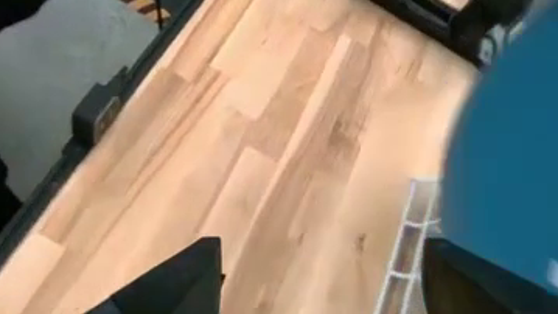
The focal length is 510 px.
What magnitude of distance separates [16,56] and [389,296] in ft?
3.67

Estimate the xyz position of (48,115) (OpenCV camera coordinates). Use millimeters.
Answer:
(-561, -100, 1221)

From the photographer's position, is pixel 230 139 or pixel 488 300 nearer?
pixel 488 300

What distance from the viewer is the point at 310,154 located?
615 mm

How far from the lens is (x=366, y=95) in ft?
2.26

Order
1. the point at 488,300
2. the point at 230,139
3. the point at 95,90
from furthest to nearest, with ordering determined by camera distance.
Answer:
the point at 230,139 > the point at 95,90 > the point at 488,300

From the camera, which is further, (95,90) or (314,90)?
(314,90)

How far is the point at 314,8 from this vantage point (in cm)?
72.5

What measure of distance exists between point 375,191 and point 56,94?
94.0cm

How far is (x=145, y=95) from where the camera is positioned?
0.57 m

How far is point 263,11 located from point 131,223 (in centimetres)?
34.7

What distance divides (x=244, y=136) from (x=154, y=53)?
14.6cm

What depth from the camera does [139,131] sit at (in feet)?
1.80

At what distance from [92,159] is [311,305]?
27.6 cm

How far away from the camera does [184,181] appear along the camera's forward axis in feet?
1.78

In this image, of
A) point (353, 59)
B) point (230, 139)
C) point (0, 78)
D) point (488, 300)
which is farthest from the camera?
point (0, 78)

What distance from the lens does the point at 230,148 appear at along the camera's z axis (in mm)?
581

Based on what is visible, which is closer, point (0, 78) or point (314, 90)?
point (314, 90)

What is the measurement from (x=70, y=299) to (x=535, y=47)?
0.42 m

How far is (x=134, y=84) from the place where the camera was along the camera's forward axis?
0.57 m

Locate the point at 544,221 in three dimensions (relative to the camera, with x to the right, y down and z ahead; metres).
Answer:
(0.111, 0.027, 0.209)

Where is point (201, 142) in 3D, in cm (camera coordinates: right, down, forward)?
(-8.8, -1.7, 57.0)

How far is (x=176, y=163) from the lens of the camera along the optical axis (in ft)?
1.80
